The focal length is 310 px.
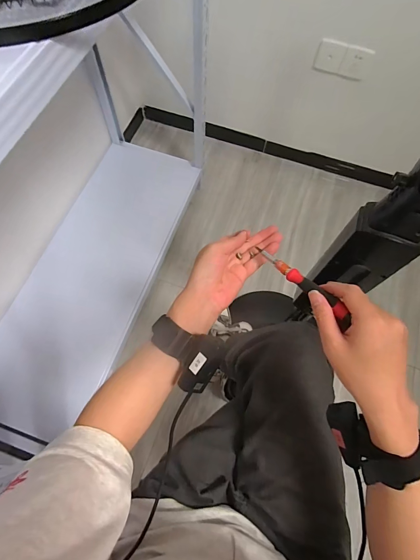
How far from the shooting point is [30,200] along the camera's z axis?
1036 millimetres

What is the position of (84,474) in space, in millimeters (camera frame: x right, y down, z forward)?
(-126, 195, 314)

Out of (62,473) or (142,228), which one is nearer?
(62,473)

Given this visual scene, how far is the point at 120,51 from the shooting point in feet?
4.075

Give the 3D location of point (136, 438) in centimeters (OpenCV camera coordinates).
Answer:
(-8.8, 19.0, 37.4)

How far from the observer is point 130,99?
4.568ft

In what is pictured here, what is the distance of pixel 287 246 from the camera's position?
1.303 metres

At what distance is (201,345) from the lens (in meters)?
0.362

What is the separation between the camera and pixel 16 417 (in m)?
0.934

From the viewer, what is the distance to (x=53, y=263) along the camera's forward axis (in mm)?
1056

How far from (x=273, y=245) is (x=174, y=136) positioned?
53.62 inches

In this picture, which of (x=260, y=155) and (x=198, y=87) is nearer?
(x=198, y=87)

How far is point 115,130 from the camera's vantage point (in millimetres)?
1299

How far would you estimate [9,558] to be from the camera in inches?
8.85

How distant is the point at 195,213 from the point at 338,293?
42.14 inches

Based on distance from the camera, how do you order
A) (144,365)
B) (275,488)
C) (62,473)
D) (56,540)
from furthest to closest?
(275,488) > (144,365) > (62,473) > (56,540)

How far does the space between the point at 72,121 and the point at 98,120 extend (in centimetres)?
13.0

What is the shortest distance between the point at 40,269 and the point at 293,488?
969mm

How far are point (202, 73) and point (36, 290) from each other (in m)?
0.858

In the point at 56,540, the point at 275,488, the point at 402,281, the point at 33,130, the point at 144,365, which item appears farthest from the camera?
the point at 402,281

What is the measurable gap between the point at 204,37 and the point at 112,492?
3.423 feet

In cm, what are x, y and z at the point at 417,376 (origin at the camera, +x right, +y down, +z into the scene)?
(75.3, 35.0, 113.2)

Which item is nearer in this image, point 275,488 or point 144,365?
point 144,365
